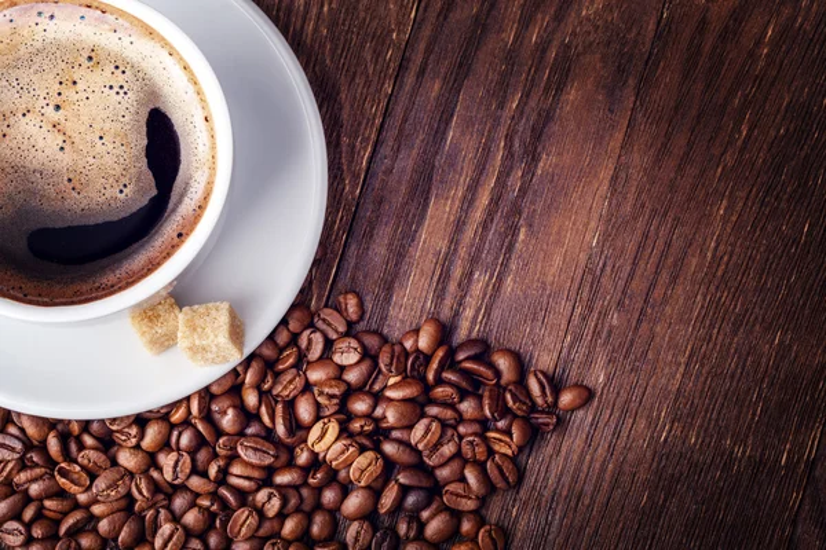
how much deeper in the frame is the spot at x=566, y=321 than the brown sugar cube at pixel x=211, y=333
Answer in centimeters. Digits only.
5.0
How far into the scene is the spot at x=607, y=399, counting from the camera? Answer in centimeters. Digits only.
35.2
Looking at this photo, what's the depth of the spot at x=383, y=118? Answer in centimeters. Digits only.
35.3
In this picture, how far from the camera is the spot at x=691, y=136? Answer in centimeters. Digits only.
35.1
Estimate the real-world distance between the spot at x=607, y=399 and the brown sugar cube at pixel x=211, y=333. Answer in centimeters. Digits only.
12.6
